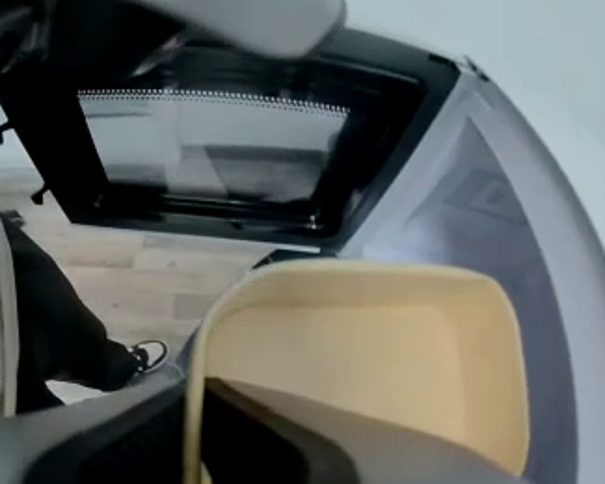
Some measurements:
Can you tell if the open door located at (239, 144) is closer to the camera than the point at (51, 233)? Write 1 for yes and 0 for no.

1

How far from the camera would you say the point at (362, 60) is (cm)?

The depth is 16.5 cm.

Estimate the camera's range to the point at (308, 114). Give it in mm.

It's 210 mm away.

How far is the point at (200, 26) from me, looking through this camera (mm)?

It's about 56 mm away.

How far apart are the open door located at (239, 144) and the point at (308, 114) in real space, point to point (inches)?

~2.4 in

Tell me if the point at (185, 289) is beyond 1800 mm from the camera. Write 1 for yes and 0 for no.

0

